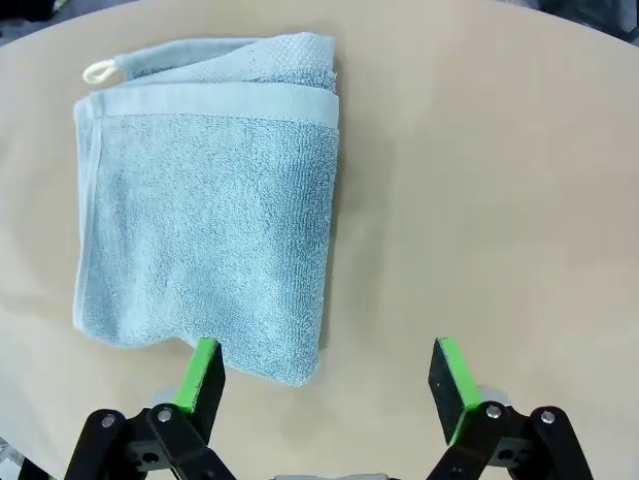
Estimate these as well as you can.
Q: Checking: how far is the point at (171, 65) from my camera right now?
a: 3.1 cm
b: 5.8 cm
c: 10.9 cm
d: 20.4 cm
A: d: 20.4 cm
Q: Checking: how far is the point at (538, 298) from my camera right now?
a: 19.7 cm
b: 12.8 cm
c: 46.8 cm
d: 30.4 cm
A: a: 19.7 cm
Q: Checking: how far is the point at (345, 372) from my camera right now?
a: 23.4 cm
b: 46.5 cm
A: a: 23.4 cm
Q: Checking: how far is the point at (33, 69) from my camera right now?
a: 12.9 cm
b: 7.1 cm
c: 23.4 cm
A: c: 23.4 cm
